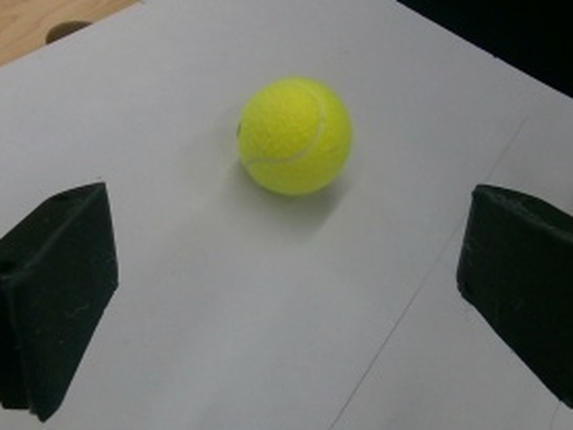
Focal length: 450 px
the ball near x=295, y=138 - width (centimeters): 6.3
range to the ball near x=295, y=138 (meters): 0.234
